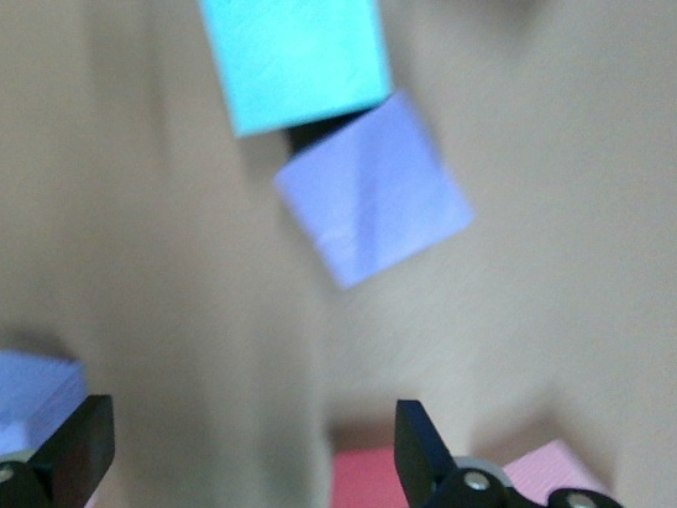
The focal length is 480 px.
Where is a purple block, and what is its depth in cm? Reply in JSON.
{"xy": [373, 194], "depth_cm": 19.5}
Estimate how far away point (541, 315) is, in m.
0.262
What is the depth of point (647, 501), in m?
0.290
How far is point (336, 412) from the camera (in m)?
0.301
